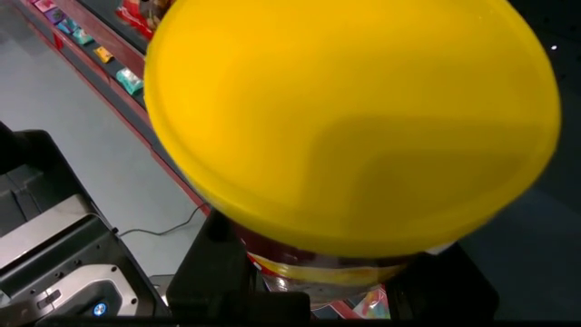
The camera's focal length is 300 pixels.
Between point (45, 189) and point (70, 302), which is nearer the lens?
point (70, 302)
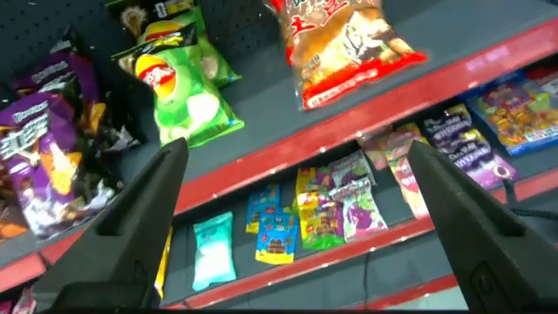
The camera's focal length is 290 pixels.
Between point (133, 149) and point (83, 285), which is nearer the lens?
point (83, 285)
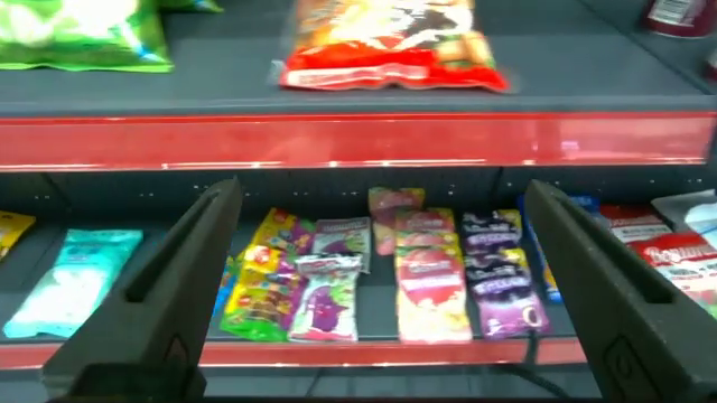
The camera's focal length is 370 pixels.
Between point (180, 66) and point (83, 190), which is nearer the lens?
point (180, 66)
